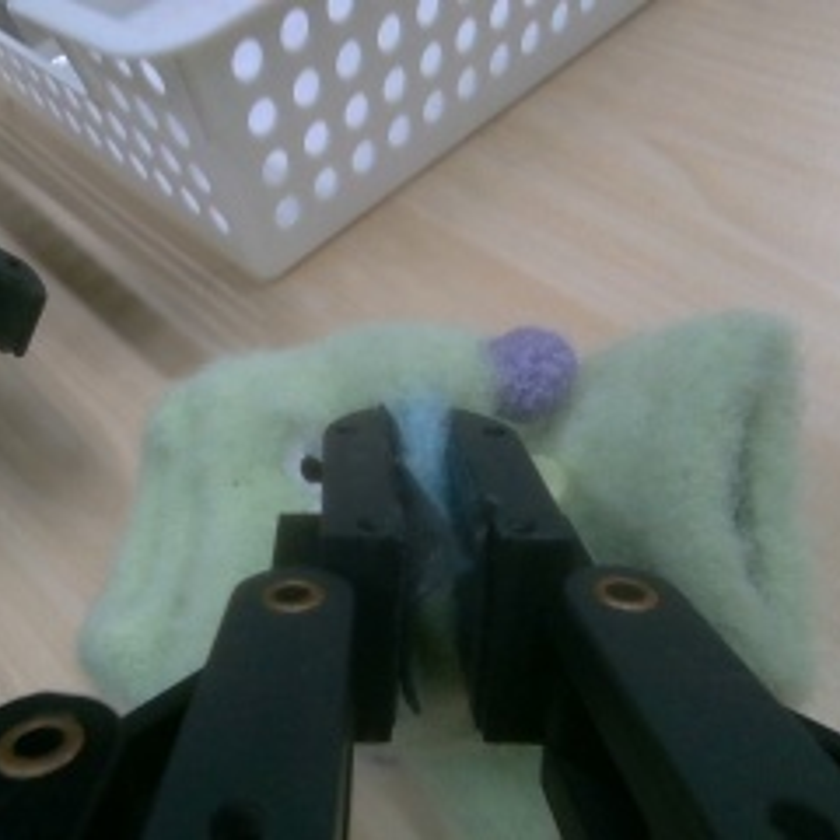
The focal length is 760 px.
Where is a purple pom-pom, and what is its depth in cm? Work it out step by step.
Location: (537, 362)
Edges: (500, 378), (576, 365)
Size in the image = √((576 - 500)² + (378 - 365)²) = 77 px
Real size ≈ 1.6 cm
Depth = focal length × real size / size in the image = 760 × 1.6 / 77 = 15.8 cm
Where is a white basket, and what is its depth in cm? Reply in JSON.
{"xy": [264, 110], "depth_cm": 19.0}
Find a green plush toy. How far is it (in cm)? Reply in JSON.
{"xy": [656, 421], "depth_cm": 12.6}
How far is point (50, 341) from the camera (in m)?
0.239
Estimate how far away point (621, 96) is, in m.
0.257
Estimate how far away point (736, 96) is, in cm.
24.7
